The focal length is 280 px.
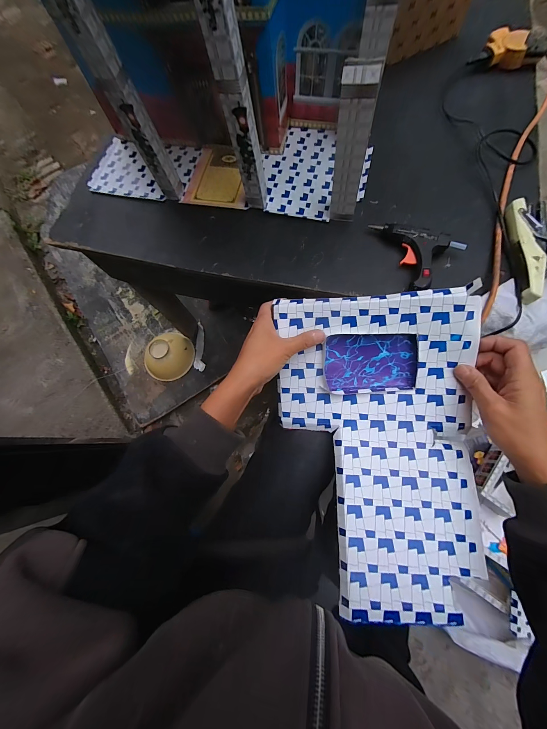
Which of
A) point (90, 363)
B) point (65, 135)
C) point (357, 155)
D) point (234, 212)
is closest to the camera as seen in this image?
point (357, 155)

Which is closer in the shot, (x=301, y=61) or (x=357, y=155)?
(x=357, y=155)

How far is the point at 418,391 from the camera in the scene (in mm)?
351

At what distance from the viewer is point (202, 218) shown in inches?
20.10

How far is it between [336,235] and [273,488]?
417mm

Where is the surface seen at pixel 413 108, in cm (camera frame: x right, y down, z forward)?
(27.4, -50.0, 53.9)

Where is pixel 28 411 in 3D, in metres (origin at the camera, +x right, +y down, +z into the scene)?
(-0.781, 0.150, 0.882)

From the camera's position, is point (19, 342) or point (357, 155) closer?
point (357, 155)

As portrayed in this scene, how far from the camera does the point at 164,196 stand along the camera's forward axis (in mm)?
534

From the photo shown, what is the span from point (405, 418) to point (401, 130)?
0.535 m

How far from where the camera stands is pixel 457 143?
1.568ft

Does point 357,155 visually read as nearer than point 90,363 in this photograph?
Yes

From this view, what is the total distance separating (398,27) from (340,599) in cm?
93.8

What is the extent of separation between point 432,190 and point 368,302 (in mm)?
294

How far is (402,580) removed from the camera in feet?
1.030

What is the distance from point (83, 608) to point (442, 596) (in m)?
0.353

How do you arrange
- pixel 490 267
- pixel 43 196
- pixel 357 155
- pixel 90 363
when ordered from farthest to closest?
1. pixel 43 196
2. pixel 90 363
3. pixel 490 267
4. pixel 357 155

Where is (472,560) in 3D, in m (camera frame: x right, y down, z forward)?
(0.228, 0.225, 0.317)

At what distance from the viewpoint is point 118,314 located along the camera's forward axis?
3.447 feet

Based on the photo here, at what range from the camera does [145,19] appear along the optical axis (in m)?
0.394

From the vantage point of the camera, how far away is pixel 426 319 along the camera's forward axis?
1.082 ft

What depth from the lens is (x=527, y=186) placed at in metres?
0.449

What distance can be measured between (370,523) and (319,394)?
16.5 cm
